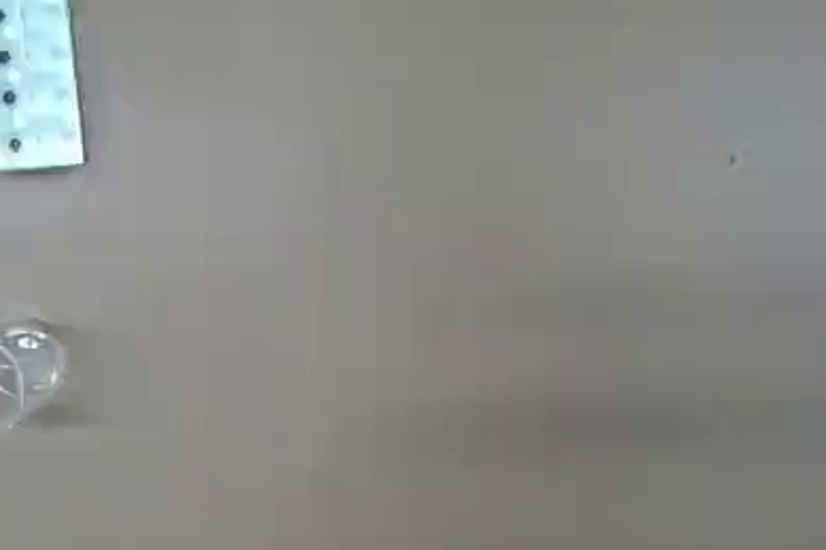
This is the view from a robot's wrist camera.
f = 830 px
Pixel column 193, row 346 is 0 mm above the work surface.
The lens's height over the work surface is 612 mm.
